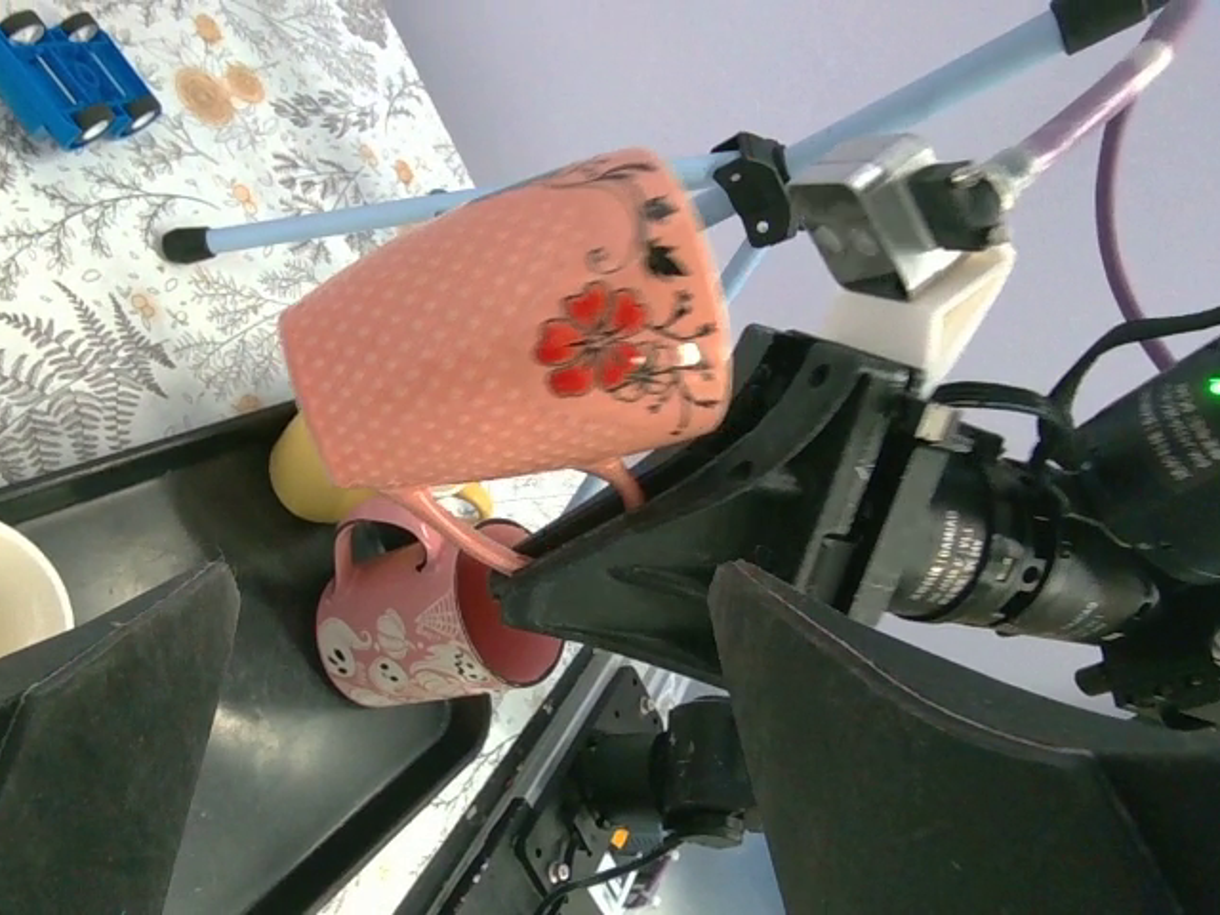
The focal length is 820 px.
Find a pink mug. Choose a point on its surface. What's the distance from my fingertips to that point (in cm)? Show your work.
Where the fingertips would meet: pixel (478, 569), depth: about 14.9 cm
Pink mug: pixel (511, 351), depth: about 19.4 cm
Forward = object depth - fingertip depth = 19.4 - 14.9 = 4.5 cm
Right of the fingertips: about 0.7 cm
Down from the fingertips: about -4.6 cm
Total distance = sqrt(forward^2 + right^2 + down^2) = sqrt(4.5^2 + 0.7^2 + (-4.6)^2) = 6.5 cm
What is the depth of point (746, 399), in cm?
25.4
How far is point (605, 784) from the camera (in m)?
0.575
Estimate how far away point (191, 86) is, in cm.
51.1
